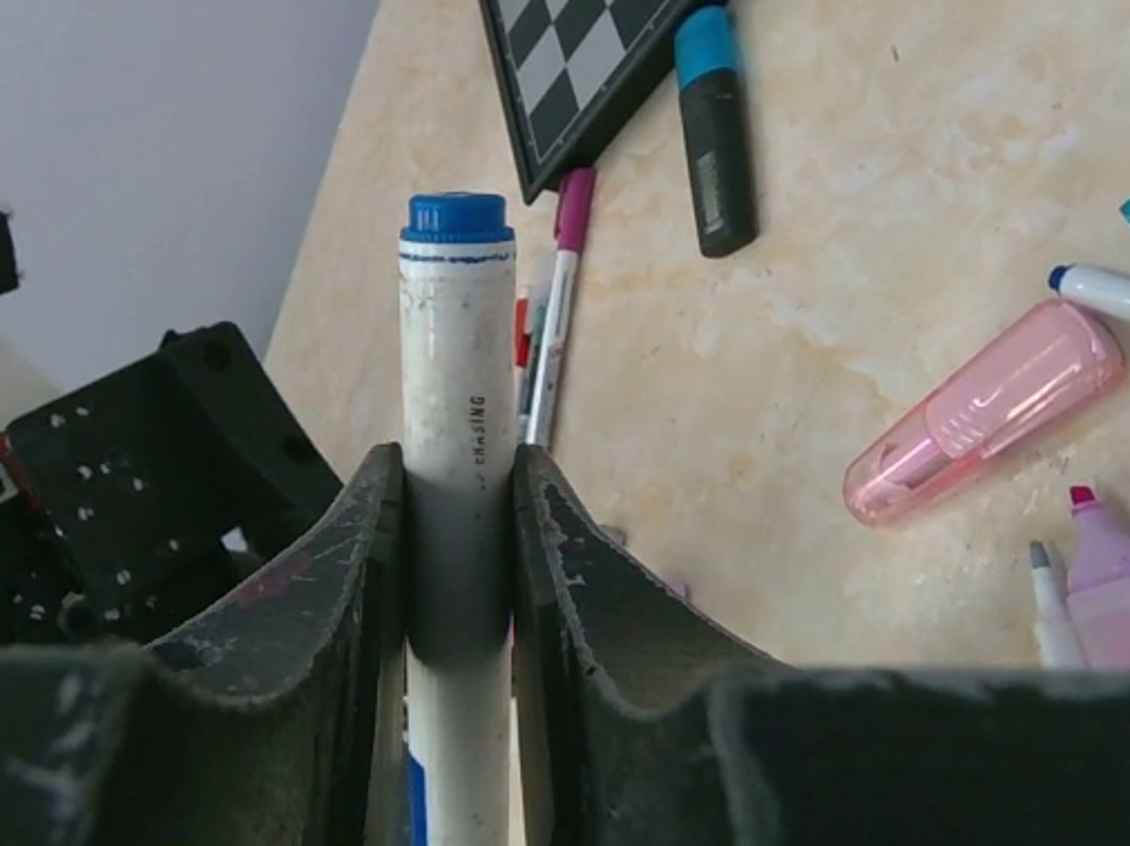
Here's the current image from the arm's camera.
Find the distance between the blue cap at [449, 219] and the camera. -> Looks like 12.2 centimeters.
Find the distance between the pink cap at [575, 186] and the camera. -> Looks like 46.2 centimeters.
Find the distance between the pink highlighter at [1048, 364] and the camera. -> Looks like 24.1 centimeters.
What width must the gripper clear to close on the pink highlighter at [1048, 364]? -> Best guess: 2.3 centimeters.
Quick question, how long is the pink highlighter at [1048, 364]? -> Somewhere around 8.5 centimeters.
